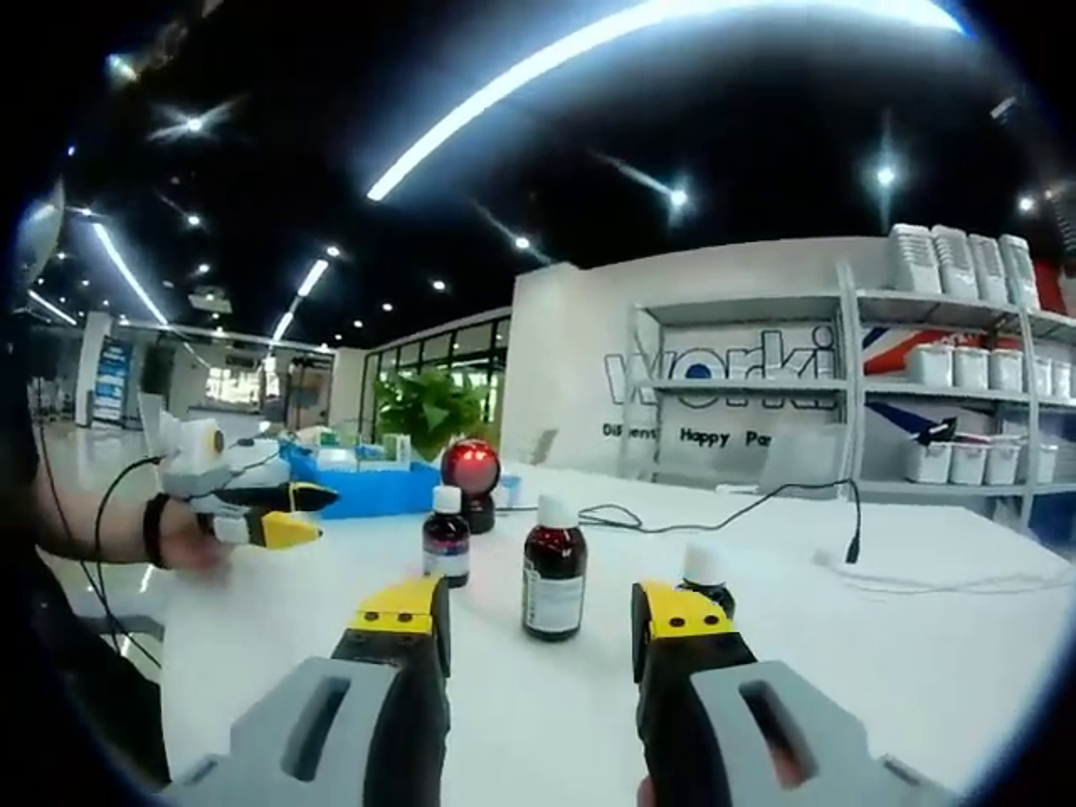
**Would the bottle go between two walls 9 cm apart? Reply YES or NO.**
YES

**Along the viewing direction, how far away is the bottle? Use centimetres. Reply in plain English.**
In camera coordinates, the bottle has a depth of 23.3 cm.

